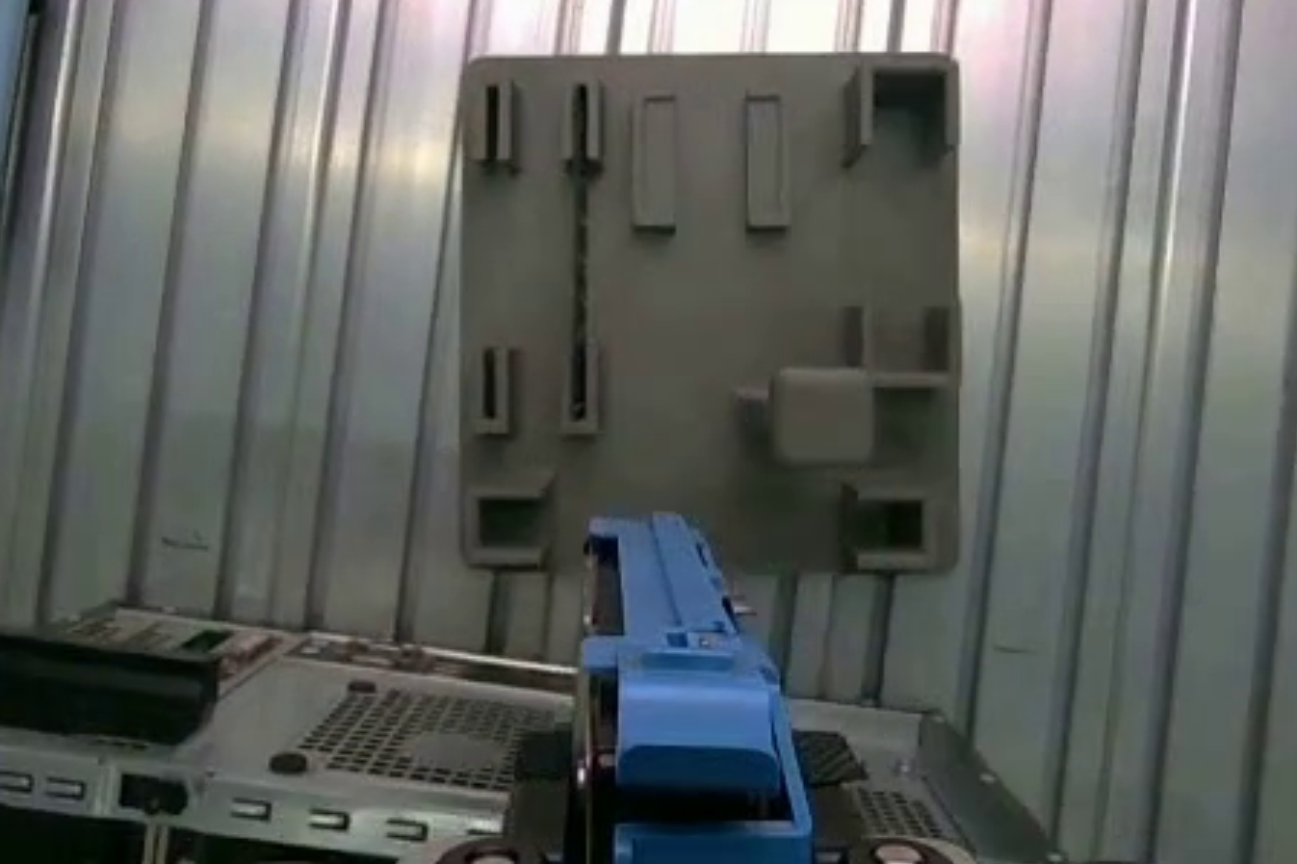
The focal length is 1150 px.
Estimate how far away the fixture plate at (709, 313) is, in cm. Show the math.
True span ~ 20.1 cm
Edge pixels: (460, 313), (957, 313)
Span in the image = 957 - 460 = 497 px
Distance = focal length * true span / span in the image = 1150 * 20.1 / 497 = 46.5 cm
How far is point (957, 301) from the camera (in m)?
0.442
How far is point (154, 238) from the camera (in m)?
0.503
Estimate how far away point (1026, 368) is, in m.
0.483
